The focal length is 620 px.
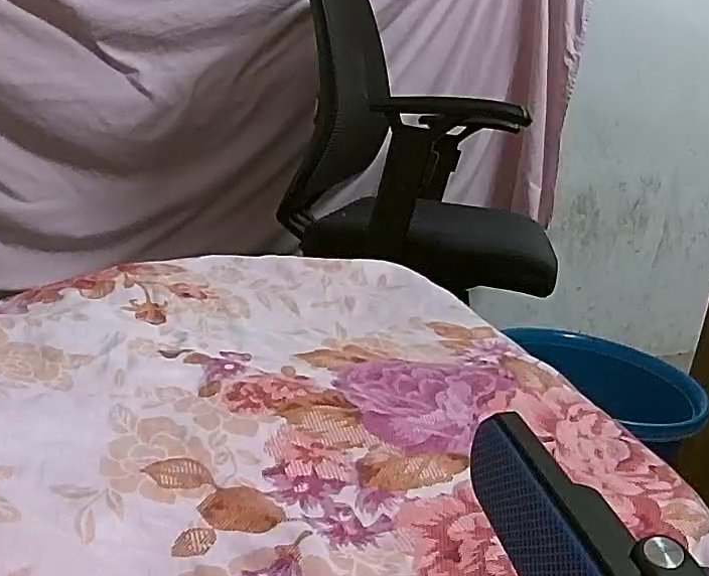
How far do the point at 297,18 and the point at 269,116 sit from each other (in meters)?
0.229

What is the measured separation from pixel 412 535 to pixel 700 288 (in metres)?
2.296

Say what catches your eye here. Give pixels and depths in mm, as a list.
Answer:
- bucket [617,383]: 711 mm
- floral quilt [160,470]: 276 mm
- black office chair [402,167]: 860 mm
- hanging pink sheet [98,46]: 1093 mm

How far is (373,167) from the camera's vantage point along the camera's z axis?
139.7 cm

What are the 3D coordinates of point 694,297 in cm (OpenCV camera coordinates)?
(132.4, 6.0, 212.6)

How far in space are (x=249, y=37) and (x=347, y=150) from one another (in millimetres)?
382

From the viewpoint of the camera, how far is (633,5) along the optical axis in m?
1.660

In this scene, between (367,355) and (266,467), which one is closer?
(266,467)

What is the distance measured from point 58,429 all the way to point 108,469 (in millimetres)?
40

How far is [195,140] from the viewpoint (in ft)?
4.006

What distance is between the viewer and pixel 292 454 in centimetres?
30.5

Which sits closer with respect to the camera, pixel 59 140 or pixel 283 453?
pixel 283 453

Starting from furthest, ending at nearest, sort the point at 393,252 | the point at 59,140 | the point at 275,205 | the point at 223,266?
the point at 275,205 > the point at 59,140 > the point at 393,252 > the point at 223,266

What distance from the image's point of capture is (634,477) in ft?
1.038

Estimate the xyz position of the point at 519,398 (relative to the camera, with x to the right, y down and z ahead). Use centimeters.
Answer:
(11.1, 7.2, 39.5)

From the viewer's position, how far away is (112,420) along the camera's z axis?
0.302 metres

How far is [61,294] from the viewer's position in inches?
18.49

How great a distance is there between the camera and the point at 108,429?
296 mm
